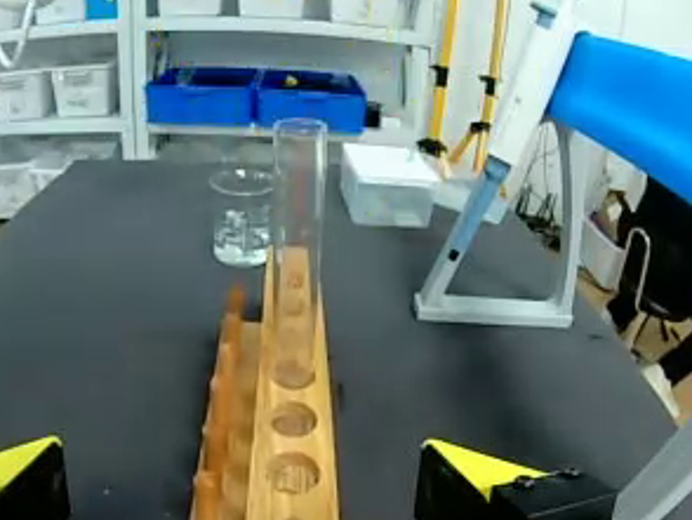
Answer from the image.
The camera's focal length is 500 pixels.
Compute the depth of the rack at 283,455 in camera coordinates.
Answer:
0.19 m
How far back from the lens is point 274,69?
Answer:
2.25 m
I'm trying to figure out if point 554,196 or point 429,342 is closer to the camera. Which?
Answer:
point 429,342
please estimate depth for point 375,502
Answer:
0.27 m
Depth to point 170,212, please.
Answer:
0.58 m
